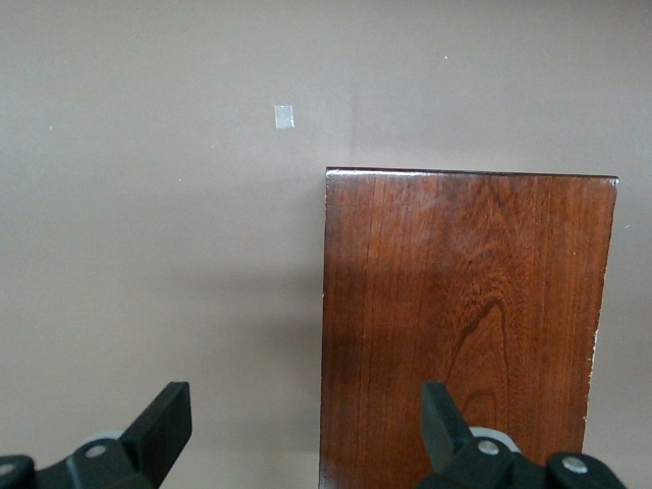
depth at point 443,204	34.2 centimetres
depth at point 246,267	56.1 centimetres
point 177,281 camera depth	56.2 centimetres
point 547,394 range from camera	37.3 centimetres
